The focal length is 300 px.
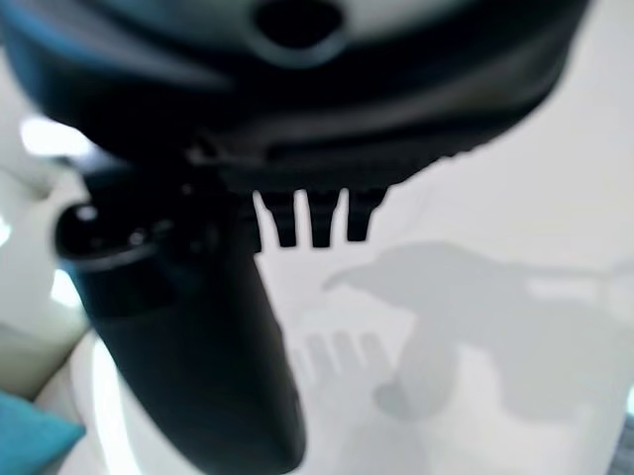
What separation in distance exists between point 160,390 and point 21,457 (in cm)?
40.6

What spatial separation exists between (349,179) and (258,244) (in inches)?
1.23

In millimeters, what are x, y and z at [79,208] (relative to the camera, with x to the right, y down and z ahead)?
(-48, -8, 61)

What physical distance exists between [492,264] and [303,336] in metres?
0.182

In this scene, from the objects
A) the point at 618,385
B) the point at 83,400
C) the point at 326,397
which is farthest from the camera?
the point at 83,400

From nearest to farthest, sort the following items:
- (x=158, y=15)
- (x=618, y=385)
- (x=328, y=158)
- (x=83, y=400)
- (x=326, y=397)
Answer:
(x=158, y=15) → (x=328, y=158) → (x=618, y=385) → (x=326, y=397) → (x=83, y=400)

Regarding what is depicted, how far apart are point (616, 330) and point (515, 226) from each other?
9.9cm

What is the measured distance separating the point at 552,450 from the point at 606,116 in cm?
28.9

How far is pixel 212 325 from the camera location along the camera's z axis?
0.064 meters

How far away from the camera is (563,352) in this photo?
207 millimetres

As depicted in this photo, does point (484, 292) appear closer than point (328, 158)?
No

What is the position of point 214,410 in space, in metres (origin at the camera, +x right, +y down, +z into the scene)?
(-0.025, 0.041, 0.075)

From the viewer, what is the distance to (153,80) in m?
0.043

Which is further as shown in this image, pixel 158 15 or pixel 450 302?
pixel 450 302

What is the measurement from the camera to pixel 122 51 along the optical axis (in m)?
0.041

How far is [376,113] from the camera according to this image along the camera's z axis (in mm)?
50

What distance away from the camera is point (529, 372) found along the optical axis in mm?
208

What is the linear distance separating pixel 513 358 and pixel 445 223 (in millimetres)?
126

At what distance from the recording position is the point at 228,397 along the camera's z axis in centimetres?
7.4

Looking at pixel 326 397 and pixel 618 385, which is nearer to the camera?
pixel 618 385

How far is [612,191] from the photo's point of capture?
0.243 metres

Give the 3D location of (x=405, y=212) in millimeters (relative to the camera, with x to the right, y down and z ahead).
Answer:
(93, -37, 309)

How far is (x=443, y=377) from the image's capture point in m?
0.227
